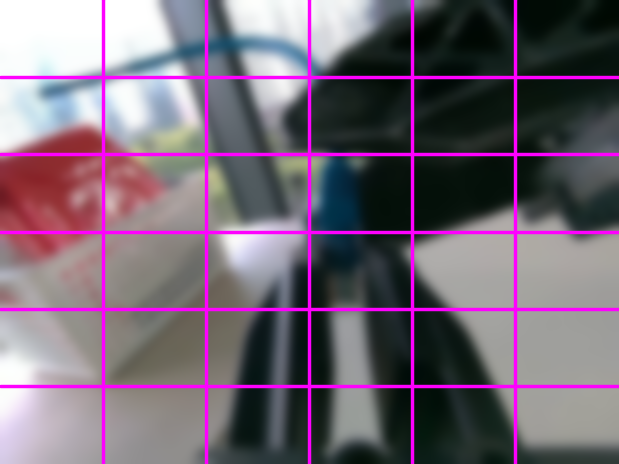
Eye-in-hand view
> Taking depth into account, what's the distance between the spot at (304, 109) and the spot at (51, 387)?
approx. 17.2 inches
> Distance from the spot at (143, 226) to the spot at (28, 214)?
approx. 4.6 inches
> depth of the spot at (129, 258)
approx. 15.4 inches
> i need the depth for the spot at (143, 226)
approx. 16.2 inches
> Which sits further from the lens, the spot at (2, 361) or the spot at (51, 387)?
the spot at (2, 361)
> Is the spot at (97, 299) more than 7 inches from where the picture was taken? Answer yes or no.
yes
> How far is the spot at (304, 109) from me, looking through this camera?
approx. 3.2 inches
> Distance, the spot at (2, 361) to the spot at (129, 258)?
approx. 9.3 inches
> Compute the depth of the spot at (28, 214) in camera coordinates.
approx. 15.5 inches
